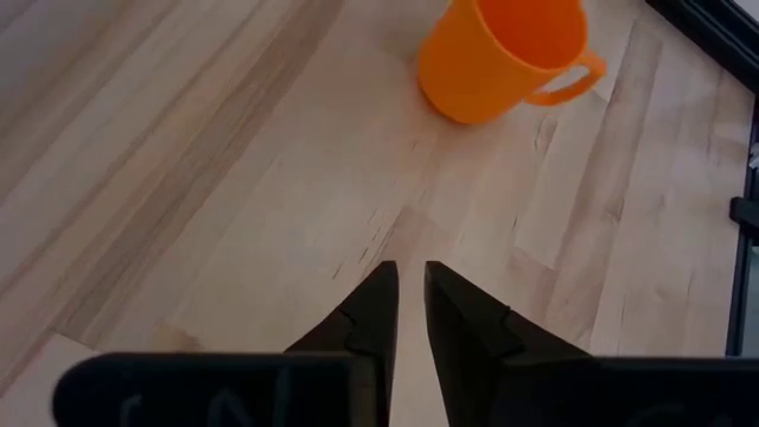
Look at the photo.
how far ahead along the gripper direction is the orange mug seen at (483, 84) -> 171 mm
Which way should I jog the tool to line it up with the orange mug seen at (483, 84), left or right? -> right
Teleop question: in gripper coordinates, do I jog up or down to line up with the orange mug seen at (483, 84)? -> up
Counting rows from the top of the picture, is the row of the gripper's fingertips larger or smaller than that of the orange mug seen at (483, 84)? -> larger
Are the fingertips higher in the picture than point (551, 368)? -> yes
